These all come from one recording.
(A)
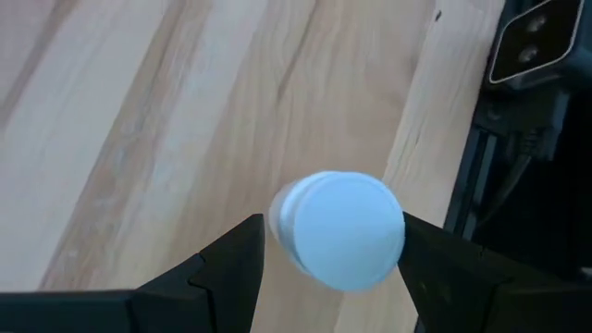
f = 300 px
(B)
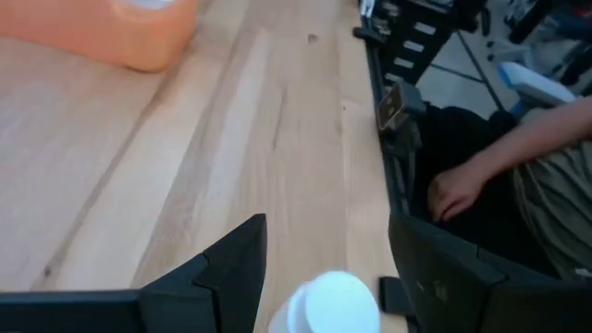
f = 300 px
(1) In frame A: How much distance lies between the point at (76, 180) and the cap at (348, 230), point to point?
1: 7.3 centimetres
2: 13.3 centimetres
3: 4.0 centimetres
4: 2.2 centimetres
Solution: 2
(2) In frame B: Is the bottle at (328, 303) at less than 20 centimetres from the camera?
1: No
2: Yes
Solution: 2
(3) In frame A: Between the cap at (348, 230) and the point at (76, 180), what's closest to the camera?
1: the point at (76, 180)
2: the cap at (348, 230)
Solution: 2
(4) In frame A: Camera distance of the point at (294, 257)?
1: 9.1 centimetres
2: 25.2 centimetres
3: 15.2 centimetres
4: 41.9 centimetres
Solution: 1
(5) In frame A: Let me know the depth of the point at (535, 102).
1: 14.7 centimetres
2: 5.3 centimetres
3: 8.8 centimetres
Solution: 1
